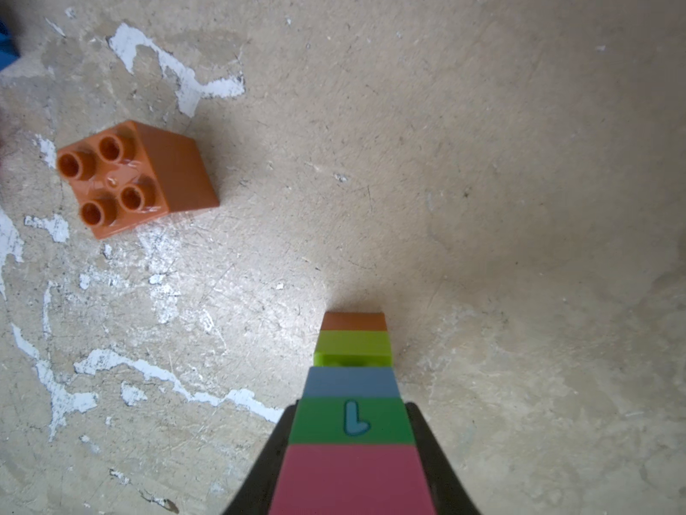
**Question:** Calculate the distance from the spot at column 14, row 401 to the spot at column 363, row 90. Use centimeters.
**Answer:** 25.5 centimetres

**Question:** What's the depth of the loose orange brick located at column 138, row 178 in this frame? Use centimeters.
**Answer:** 10.3 centimetres

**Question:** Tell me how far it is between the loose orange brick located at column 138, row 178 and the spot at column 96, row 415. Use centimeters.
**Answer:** 15.1 centimetres

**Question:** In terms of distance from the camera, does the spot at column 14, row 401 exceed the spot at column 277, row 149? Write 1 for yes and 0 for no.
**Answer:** 1

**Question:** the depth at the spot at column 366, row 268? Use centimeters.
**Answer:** 14.6 centimetres

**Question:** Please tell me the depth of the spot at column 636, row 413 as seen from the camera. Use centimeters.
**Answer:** 15.6 centimetres

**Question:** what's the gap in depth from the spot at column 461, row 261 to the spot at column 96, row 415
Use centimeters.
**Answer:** 3.0 centimetres

